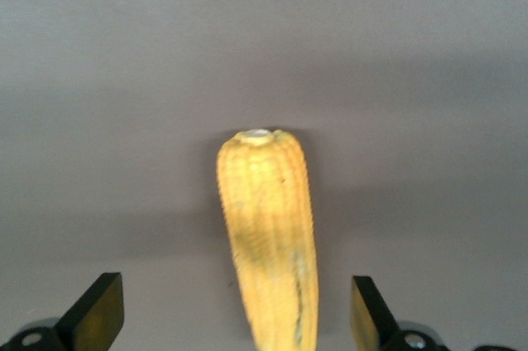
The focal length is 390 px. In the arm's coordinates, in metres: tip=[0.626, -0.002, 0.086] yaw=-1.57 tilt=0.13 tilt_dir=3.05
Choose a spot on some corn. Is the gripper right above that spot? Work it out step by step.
Corn: at (270, 232)
Spot straight below the gripper: (245, 234)
Offset right in the image ≈ 0.013 m
Offset up in the image ≈ 0.002 m
Image right, in the arm's axes = (cos(yaw), sin(yaw)) = (cos(-1.57), sin(-1.57)) = (0.001, -1.000)
Image up, in the arm's axes = (-sin(yaw), cos(yaw)) = (1.000, 0.001)
Move = offset right × image right + offset up × image up = 0.013 × (0.001, -1.000) + 0.002 × (1.000, 0.001) = (0.002, -0.013) m
Target = tip + move = (0.626, -0.002) + (0.002, -0.013) = (0.628, -0.015) m
Length of the move = √(0.002² + (-0.013)²) = 0.013 m
Lined up (within 0.02 m)? 0.013 < 0.02, so yes
